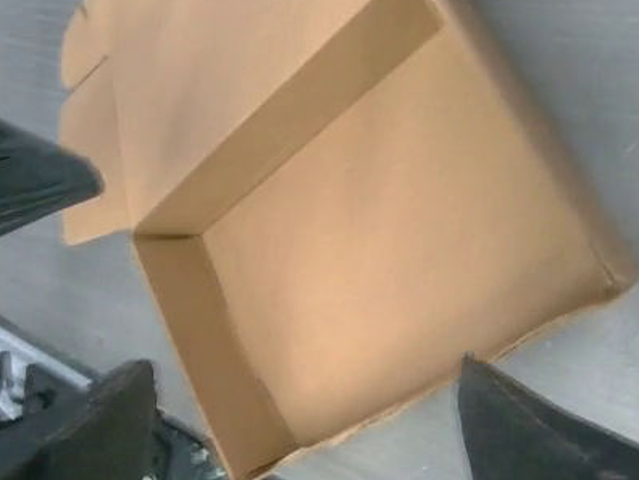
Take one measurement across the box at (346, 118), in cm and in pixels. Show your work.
True size ≈ 25.8 cm
Endpoints: (133, 232), (492, 41)
Size in the image = √((492 - 133)² + (232 - 41)²) = 407 px
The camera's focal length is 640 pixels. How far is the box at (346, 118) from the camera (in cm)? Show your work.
Depth = focal length × true size / size in the image = 640 × 25.8 / 407 = 40.6 cm
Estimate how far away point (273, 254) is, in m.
0.441
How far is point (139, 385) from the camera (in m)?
0.136
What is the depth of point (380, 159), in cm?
38.9
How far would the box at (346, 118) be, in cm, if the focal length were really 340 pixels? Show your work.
Depth = focal length × true size / size in the image = 340 × 25.8 / 407 = 21.6 cm
